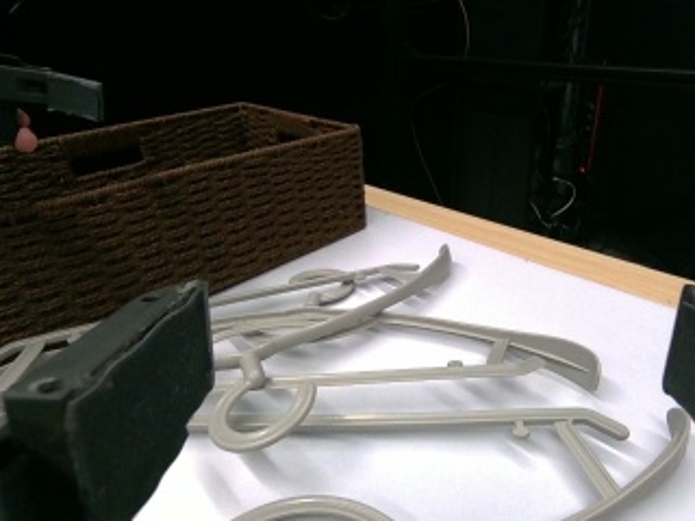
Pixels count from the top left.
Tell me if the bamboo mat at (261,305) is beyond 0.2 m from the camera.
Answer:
I can't find the bamboo mat in this picture.
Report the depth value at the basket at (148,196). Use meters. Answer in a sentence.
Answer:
The distance between the lens and the basket at (148,196) is 0.397 m.
